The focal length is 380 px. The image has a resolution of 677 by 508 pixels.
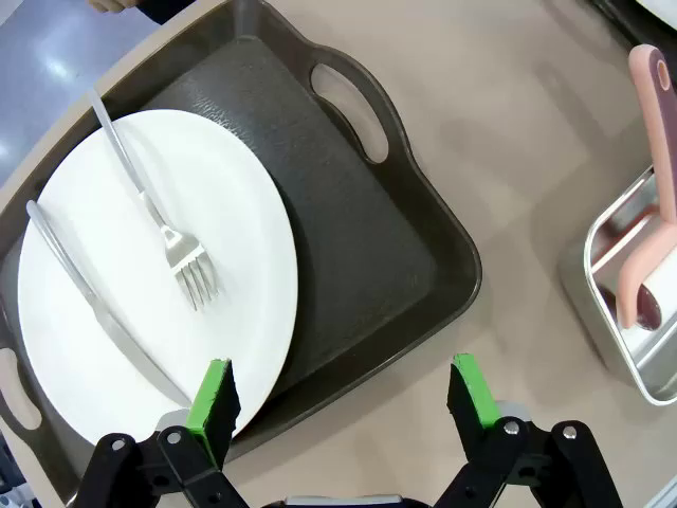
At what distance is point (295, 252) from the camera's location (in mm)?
244

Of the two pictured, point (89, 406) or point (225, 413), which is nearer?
point (225, 413)

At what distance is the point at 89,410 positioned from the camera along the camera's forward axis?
0.232 meters

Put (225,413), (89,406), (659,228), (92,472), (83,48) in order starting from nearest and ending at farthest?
(92,472) < (225,413) < (659,228) < (89,406) < (83,48)

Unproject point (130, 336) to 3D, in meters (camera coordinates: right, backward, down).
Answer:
(-0.144, -0.238, 0.053)

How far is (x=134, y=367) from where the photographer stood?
0.774 ft

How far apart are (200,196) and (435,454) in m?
0.226

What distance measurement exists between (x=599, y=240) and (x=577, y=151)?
6.6 centimetres

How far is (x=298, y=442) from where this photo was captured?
233 mm

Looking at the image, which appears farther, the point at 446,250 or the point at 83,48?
the point at 83,48

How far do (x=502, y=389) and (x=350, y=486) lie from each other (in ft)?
0.387

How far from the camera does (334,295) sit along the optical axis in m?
0.237

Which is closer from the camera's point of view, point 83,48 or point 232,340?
point 232,340

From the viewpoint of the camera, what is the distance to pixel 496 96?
24.3 cm

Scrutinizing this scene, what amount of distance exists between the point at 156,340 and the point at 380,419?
0.157 meters

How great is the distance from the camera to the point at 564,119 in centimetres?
23.6

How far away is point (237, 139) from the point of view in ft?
0.772

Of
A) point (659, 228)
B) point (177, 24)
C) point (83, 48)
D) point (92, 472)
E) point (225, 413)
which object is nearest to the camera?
point (92, 472)

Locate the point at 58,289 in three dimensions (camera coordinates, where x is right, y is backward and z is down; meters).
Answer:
(-0.222, -0.249, 0.024)

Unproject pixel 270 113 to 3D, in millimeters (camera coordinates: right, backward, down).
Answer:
(-48, -257, -103)

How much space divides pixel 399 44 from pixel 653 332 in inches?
11.24

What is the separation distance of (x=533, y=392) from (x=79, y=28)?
228.4 centimetres

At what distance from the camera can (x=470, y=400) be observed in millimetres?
110
